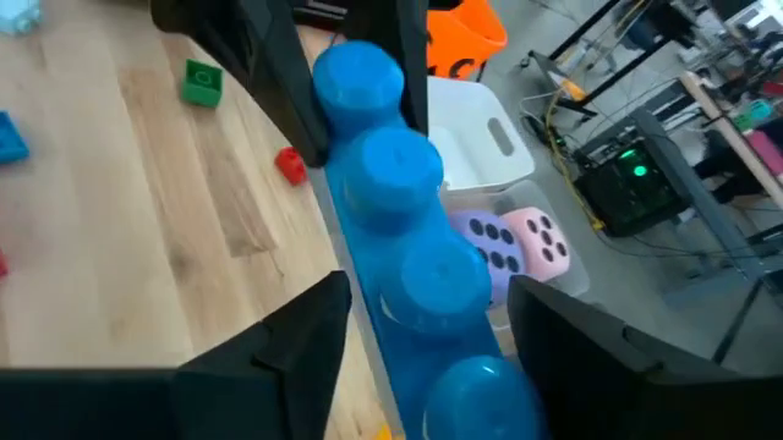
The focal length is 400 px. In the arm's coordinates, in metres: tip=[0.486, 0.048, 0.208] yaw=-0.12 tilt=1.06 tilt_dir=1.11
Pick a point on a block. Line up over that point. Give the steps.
Block: at (398, 209)
Going straight down, the gripper lands at: (430, 289)
Error right in the picture ≈ -0.017 m
Error up in the picture ≈ 0.013 m
Picture right, in the arm's axes = (cos(yaw), sin(yaw)) = (cos(-0.12), sin(-0.12)) = (0.993, -0.120)
Picture up, in the arm's axes = (-sin(yaw), cos(yaw)) = (0.120, 0.993)
Move = error right × picture right + error up × picture up = -0.017 × (0.993, -0.120) + 0.013 × (0.120, 0.993) = (-0.015, 0.015) m
Goal = tip + move = (0.486, 0.048) + (-0.015, 0.015) = (0.471, 0.063) m
Distance to move = √((-0.015)² + 0.015²) = 0.021 m
Lined up before moving (within 0.02 m)? 0.021 ≥ 0.02, so no
